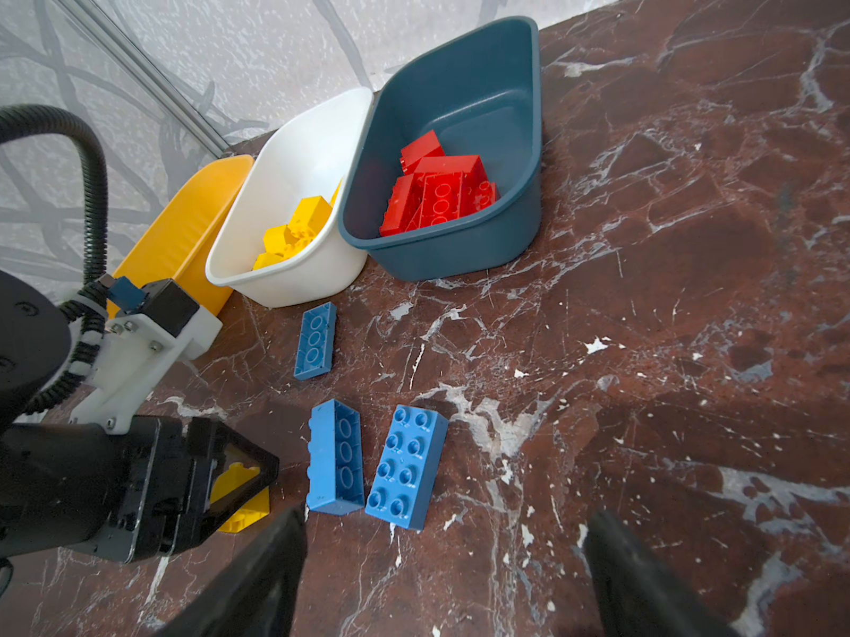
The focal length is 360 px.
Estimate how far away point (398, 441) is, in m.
0.222
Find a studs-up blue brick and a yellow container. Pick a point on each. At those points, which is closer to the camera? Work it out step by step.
Studs-up blue brick: pixel (406, 470), depth ~ 21.2 cm
Yellow container: pixel (169, 253), depth ~ 49.6 cm
Depths: 21.2 < 49.6
Closer: studs-up blue brick
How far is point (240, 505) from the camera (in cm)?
23.7
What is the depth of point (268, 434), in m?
0.305
